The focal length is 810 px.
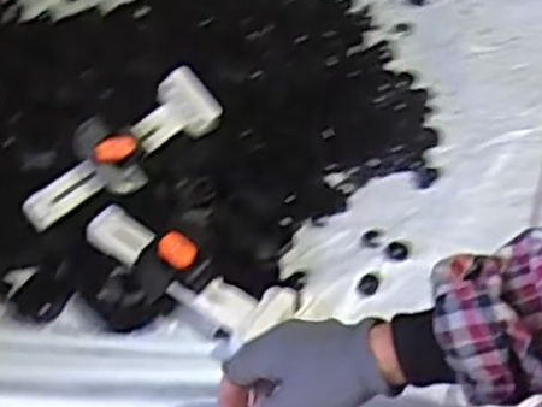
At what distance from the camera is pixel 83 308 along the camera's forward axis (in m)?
0.735

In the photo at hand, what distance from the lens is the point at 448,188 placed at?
803 mm

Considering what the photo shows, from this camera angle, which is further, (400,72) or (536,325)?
(400,72)

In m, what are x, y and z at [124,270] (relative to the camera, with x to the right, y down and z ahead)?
(-0.134, 0.061, 0.734)

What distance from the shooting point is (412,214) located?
0.786m

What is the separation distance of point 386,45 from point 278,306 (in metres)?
0.391

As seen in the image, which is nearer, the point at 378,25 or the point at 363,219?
the point at 363,219

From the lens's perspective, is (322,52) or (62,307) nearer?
(62,307)

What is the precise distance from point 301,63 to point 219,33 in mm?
101

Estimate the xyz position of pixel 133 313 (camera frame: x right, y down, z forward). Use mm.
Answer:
(-125, 100, 728)

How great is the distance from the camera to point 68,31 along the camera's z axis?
0.940m

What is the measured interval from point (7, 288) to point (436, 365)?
17.07 inches

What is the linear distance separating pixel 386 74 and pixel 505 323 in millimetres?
505

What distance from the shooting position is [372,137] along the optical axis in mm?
842

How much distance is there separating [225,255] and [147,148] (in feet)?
0.458

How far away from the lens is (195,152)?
789mm

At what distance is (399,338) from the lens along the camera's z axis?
51.4 centimetres

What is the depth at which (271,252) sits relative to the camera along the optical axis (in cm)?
73.4

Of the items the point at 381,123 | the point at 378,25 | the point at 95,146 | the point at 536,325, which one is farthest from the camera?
the point at 378,25

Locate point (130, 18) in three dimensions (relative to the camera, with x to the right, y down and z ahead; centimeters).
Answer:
(-16.6, -21.9, 96.0)

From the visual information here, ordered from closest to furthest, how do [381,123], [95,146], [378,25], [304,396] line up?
[304,396] → [95,146] → [381,123] → [378,25]

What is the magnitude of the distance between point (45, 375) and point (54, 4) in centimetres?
52.5

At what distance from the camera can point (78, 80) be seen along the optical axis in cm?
87.2
